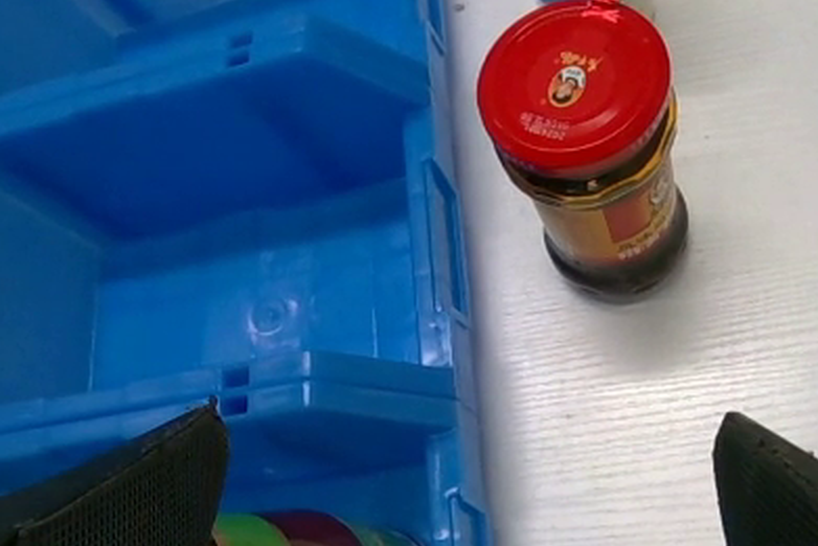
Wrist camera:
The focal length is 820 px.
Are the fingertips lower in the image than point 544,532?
no

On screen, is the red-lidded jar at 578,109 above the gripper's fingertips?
yes

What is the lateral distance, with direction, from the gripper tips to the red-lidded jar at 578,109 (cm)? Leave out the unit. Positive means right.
3.0

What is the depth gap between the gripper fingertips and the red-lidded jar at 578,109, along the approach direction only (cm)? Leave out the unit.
14.5

